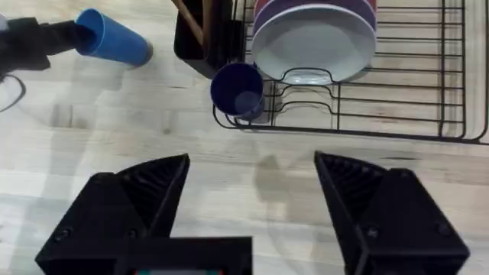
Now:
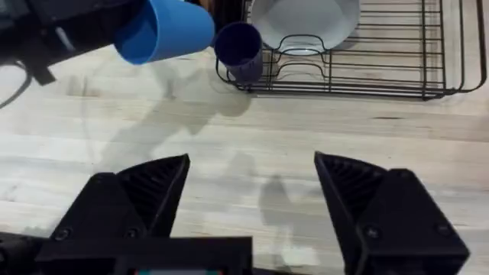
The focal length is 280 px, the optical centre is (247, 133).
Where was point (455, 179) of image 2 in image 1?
[472, 229]
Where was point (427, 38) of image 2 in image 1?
[446, 70]
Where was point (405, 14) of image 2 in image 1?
[423, 41]
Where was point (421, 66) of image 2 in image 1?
[439, 103]
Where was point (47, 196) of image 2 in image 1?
[36, 236]
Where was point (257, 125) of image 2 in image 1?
[258, 164]
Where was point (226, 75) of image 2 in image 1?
hidden
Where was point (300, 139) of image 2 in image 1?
[305, 180]
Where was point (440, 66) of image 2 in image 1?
[460, 103]
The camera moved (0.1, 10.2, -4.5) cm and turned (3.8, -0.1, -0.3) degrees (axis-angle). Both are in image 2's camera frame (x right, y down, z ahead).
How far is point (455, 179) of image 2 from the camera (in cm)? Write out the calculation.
In image 1: (472, 229)
Lens distortion: small
Corrected for the turn = (472, 229) rotated by (-3.8, 0.1, 0.3) degrees = (478, 252)
Disparity in y = 252 - 179 = 73 px
Pixels from centre = 252 - 133 = 119 px
Depth = (focal length · move down - pixels from centre · move ahead) / disparity = (280 · 10.2 - 119 · (-4.5)) / 73 = (2856 - (-535.5)) / 73 = 3391.5 / 73 = 46.5 cm
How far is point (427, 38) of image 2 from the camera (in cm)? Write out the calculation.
In image 1: (446, 70)
Lens distortion: small
Corrected for the turn = (446, 70) rotated by (-3.8, 0.1, 0.3) degrees = (445, 90)
Disparity in y = 90 - 38 = 52 px
Pixels from centre = 90 - 133 = -43 px
Depth = (focal length · move down - pixels from centre · move ahead) / disparity = (280 · 10.2 - (-43) · (-4.5)) / 52 = (2856 - 193.5) / 52 = 2662.5 / 52 = 51.2 cm
